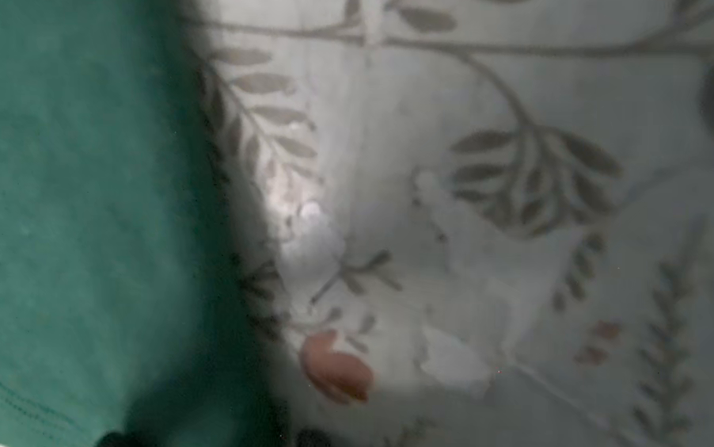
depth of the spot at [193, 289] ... 8.3 centimeters
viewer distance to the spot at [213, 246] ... 8.1 centimeters
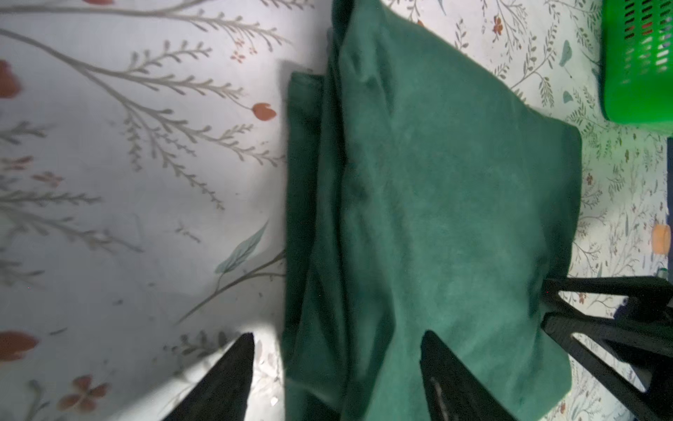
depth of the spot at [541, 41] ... 21.2 centimeters
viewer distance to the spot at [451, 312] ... 12.9 centimeters
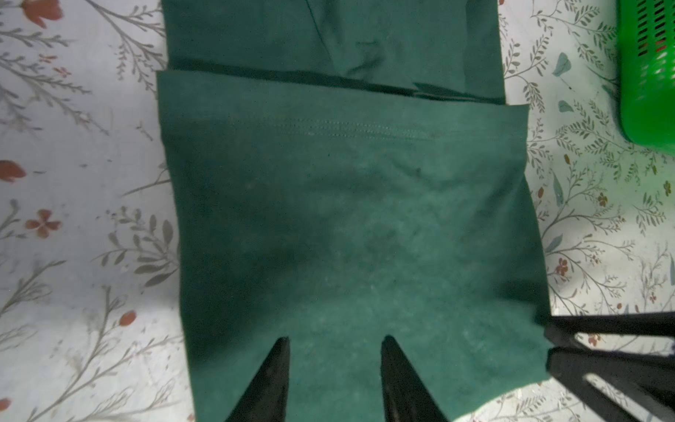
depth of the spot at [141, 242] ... 12.6 centimeters
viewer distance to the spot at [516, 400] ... 20.5 centimeters
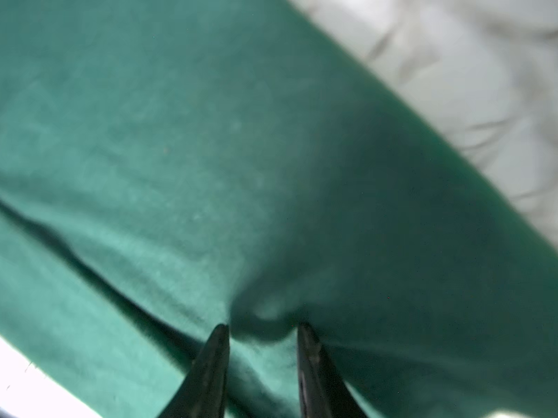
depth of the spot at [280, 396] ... 10.2 centimeters
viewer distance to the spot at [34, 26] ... 6.4 centimeters
